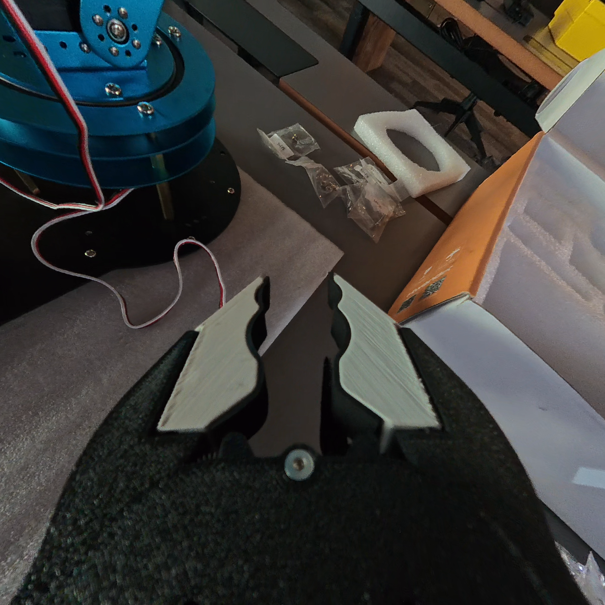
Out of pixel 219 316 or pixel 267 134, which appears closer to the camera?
pixel 219 316

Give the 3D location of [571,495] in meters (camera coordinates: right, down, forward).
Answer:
(0.173, 0.124, 0.163)

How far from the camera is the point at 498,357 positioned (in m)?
0.132

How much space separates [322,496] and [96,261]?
0.559 ft

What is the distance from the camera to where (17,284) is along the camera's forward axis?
0.132 meters

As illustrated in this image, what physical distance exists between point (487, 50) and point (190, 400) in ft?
3.978

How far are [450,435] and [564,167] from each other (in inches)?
14.37

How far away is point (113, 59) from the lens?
110 mm

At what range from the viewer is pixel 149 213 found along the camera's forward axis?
170mm

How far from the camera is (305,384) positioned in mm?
169

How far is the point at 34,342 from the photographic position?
130mm

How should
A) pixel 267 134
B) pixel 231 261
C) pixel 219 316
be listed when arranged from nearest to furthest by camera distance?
1. pixel 219 316
2. pixel 231 261
3. pixel 267 134

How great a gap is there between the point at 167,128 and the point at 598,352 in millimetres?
299

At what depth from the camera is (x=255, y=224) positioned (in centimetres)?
20.4

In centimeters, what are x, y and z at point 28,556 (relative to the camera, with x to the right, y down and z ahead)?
(-11.1, 10.3, 10.3)

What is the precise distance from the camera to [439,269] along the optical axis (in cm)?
17.9

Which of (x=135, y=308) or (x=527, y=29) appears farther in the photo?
(x=527, y=29)
